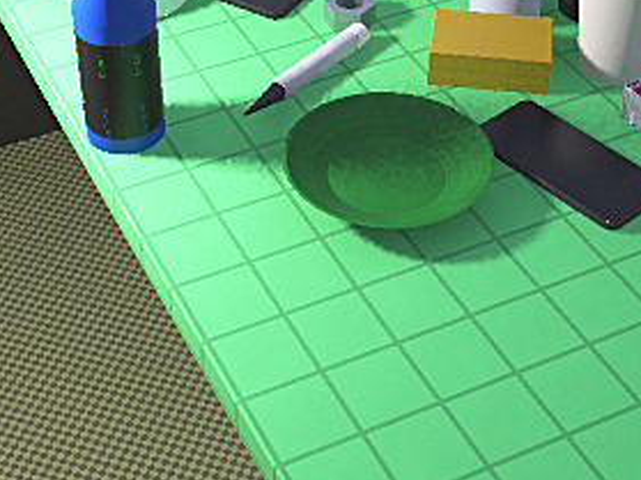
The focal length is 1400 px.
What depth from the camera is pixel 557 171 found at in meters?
1.04

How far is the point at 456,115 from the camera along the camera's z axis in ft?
3.49

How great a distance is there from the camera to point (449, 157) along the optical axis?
1.05 metres

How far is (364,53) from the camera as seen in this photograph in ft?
3.80

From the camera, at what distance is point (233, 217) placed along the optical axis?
101.1cm

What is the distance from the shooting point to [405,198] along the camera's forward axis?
102.1 centimetres

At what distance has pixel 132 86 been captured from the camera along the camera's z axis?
1.02 meters

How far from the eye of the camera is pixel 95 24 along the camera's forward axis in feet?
3.22

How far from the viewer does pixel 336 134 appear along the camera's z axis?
3.496ft
